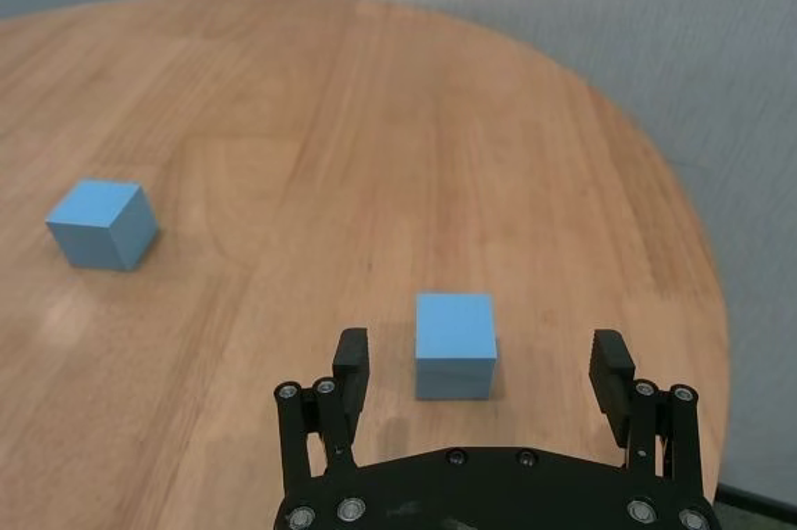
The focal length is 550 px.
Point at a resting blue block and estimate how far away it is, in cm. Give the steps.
Position in the image: (103, 225)
Edges: (98, 266), (106, 181)
Apparent span = √((106 - 98)² + (266 - 181)²) = 85 px
Actual span ≈ 4.1 cm
Depth = focal length × actual span / apparent span = 550 × 4.1 / 85 = 26.5 cm
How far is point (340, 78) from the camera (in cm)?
40.8
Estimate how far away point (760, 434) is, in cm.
78.4
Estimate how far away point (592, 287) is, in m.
0.267
